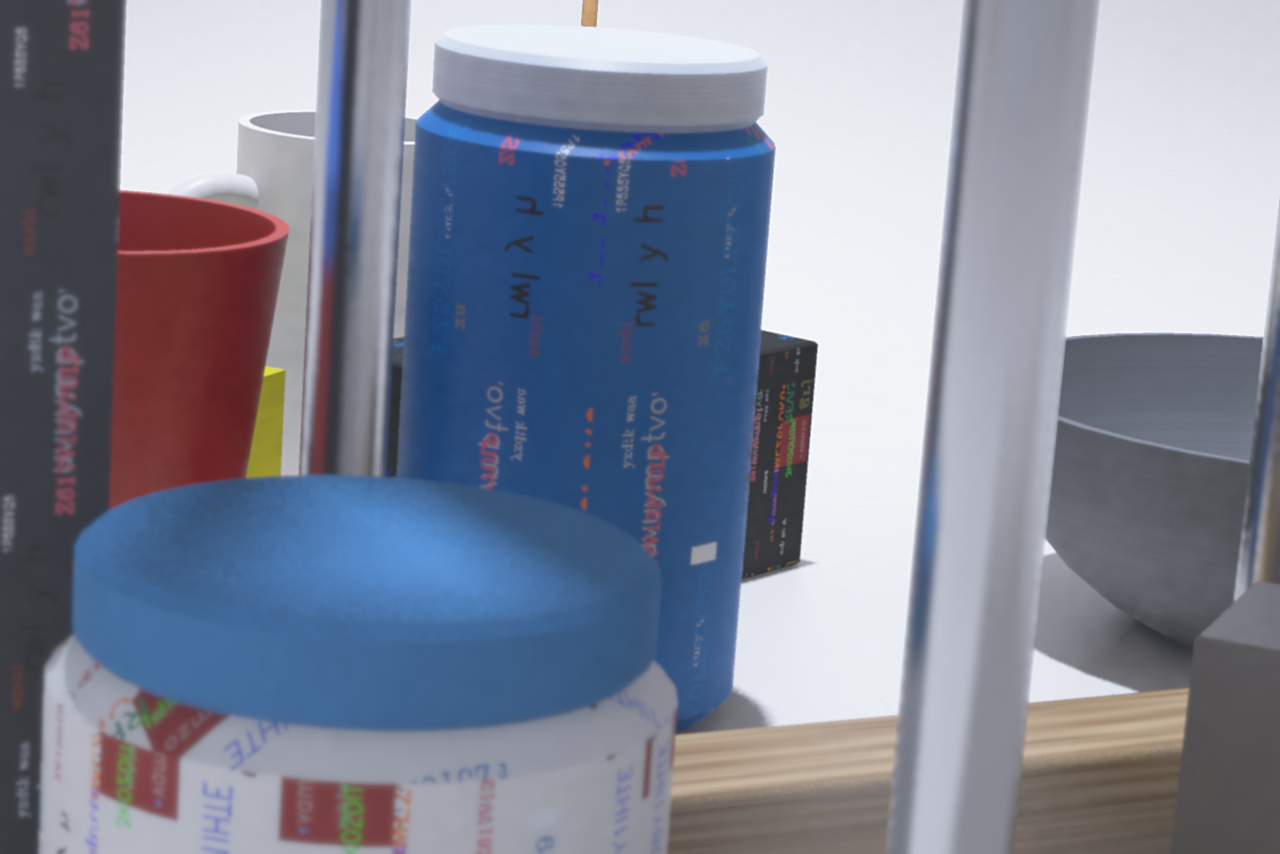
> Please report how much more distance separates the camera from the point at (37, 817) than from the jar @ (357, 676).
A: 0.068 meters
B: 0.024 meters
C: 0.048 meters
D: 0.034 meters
A
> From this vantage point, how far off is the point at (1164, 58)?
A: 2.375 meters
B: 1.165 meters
A
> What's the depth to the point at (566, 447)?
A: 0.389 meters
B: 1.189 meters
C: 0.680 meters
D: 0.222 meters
C
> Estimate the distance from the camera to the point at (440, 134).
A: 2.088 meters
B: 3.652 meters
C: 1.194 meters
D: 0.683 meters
D
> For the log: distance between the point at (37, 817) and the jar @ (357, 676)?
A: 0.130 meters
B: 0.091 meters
B
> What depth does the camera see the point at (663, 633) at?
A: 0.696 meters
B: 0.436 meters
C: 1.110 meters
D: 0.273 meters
A
